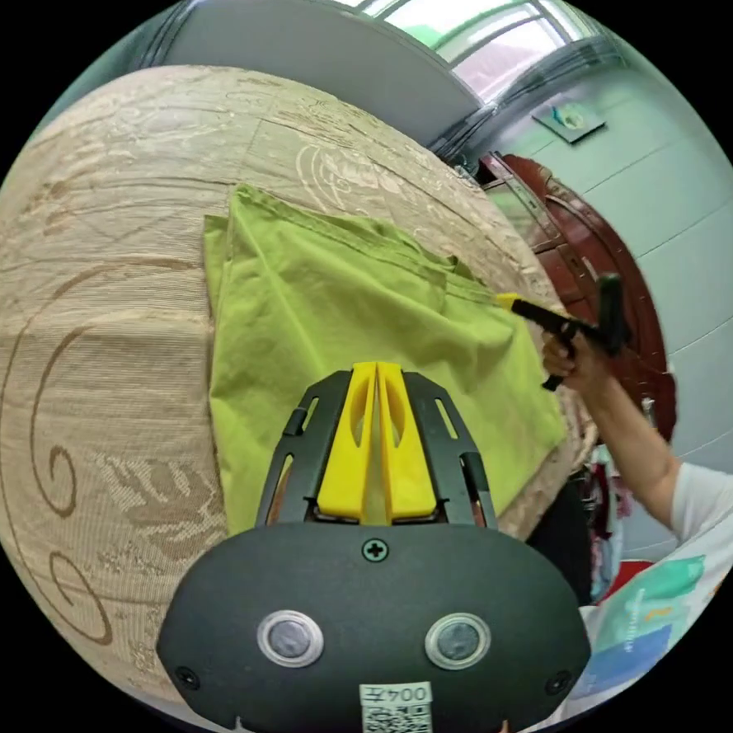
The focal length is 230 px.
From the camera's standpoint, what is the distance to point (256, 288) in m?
0.19

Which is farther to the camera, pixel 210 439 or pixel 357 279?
pixel 357 279

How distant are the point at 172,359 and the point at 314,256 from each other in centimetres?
18.8

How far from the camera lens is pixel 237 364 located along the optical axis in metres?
0.16

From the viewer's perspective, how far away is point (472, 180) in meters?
1.43

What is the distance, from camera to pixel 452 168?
1.35m

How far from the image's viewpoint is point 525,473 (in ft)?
1.09

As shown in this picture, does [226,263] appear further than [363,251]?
No

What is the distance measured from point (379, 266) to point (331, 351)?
16.9 cm

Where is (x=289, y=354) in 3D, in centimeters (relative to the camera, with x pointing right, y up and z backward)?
(-6.6, 1.0, -19.4)

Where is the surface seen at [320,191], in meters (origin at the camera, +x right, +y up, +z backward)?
(-0.083, 0.305, -0.339)

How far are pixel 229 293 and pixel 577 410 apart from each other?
131.5 cm

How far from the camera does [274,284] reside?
8.14 inches

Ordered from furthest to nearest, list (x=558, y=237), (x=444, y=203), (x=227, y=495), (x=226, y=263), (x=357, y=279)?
1. (x=558, y=237)
2. (x=444, y=203)
3. (x=357, y=279)
4. (x=226, y=263)
5. (x=227, y=495)

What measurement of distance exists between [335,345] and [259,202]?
0.20m

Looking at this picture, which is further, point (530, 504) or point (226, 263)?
point (530, 504)

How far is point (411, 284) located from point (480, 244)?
64.0 cm

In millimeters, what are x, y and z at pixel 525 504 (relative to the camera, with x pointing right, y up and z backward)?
(299, -260, -330)

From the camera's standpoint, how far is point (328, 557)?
44 mm

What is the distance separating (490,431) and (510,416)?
0.333 feet

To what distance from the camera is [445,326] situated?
12.49 inches

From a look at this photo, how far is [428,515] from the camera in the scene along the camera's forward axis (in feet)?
0.20

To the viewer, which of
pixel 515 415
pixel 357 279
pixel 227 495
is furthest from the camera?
pixel 515 415
